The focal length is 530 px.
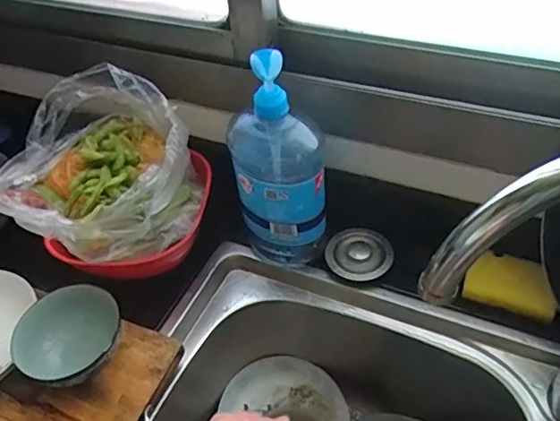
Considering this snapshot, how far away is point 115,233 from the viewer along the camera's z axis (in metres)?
0.58

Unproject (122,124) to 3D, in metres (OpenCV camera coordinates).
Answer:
(-0.211, -0.116, 0.713)

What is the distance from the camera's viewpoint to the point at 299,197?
1.976 ft

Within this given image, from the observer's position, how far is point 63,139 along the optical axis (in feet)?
2.23

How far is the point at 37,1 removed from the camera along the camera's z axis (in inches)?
28.70

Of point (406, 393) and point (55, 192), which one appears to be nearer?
point (55, 192)

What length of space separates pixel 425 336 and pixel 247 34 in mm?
412

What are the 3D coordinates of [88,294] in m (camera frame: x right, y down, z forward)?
(-0.220, 0.096, 0.610)

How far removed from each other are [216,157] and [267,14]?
24.1 cm

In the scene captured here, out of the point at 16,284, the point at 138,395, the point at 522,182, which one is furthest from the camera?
the point at 16,284

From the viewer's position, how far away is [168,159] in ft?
1.95

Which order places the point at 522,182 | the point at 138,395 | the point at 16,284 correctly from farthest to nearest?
the point at 16,284, the point at 138,395, the point at 522,182

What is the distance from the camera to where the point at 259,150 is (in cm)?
61.9

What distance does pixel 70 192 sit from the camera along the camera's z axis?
2.153 feet

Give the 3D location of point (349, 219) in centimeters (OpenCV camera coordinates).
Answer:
(9.3, 1.1, 71.6)

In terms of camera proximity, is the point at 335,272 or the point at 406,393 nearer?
the point at 335,272

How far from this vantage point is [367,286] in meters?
0.67

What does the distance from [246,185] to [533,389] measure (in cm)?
38.4

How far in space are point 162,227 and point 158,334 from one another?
0.12 metres

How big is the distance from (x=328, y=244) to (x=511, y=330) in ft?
0.77

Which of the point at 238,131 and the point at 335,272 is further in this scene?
the point at 335,272

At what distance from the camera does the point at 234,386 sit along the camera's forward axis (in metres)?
0.75

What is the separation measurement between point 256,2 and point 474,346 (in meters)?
0.46
